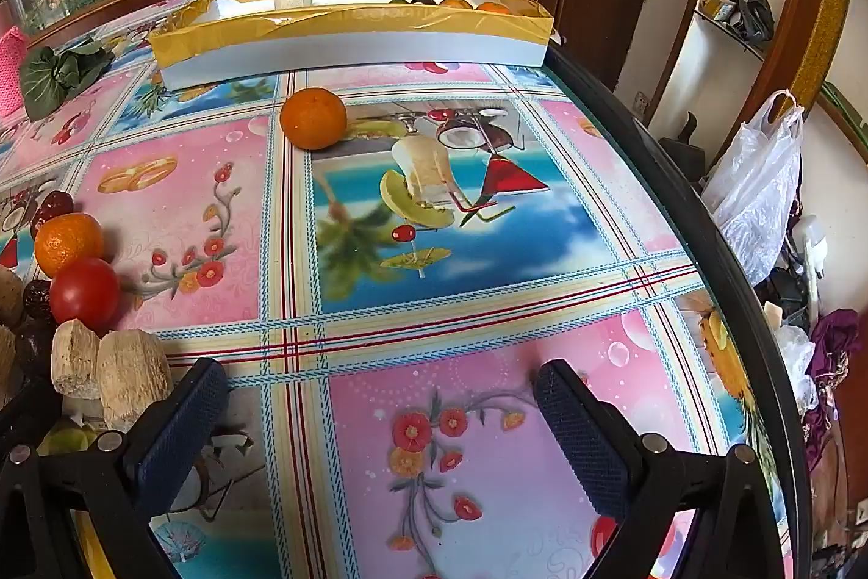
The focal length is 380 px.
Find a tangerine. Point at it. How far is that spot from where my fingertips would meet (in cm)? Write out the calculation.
Where the fingertips would meet: at (384, 356), depth ≈ 12.9 cm
Tangerine: at (313, 114), depth ≈ 16.2 cm
Ahead = object depth − fingertip depth = 16.2 − 12.9 = 3.3 cm
Right of the fingertips ≈ -3.2 cm
Down from the fingertips ≈ -10.0 cm
Straight-line distance = √(ahead² + right² + down²) = √(3.3² + (-3.2)² + (-10.0)²) = 11.0 cm
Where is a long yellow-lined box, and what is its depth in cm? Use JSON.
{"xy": [229, 34], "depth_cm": 19.5}
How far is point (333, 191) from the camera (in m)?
0.16
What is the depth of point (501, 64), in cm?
24.4
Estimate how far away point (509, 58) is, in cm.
23.9
